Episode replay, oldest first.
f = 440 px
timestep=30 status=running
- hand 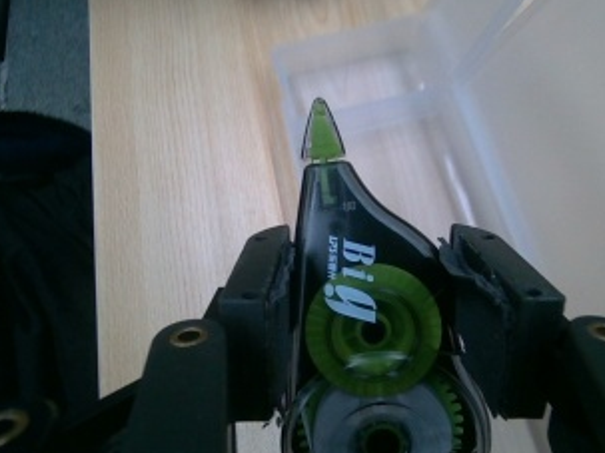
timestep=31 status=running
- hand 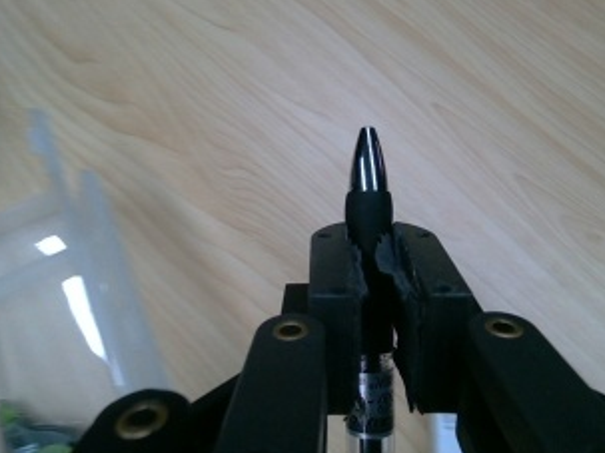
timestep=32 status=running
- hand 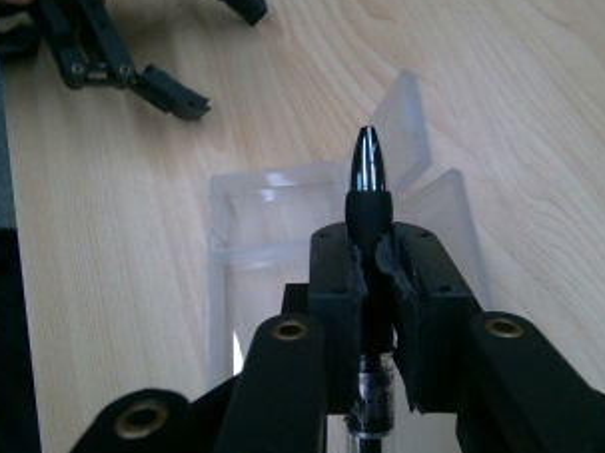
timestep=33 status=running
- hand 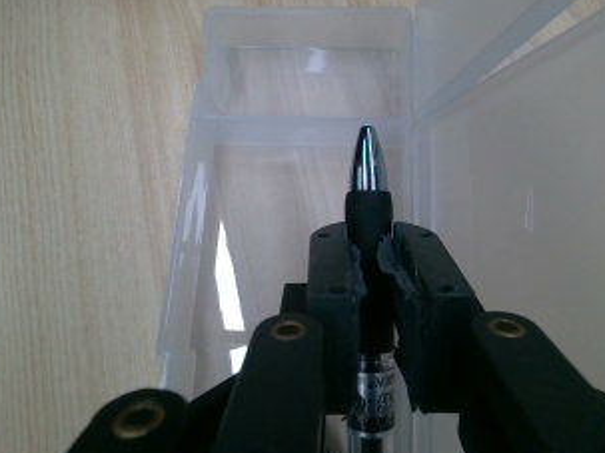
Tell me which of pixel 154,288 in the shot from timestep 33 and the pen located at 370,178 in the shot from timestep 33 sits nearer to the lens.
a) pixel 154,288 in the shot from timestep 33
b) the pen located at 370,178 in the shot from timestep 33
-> b
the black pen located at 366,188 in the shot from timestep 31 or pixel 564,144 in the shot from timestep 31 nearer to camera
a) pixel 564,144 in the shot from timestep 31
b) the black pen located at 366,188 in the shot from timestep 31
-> b
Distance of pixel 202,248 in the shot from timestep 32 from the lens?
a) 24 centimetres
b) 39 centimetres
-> a
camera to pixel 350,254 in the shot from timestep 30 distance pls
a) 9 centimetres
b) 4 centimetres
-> a
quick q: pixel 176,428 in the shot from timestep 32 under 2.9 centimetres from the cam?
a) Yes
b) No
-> b
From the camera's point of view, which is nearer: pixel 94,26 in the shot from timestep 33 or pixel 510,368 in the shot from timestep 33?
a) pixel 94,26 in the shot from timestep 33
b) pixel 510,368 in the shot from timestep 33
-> b
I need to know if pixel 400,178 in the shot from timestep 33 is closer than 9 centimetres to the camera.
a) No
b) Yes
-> a
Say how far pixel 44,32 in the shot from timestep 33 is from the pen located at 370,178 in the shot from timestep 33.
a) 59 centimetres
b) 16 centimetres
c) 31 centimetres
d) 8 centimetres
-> b
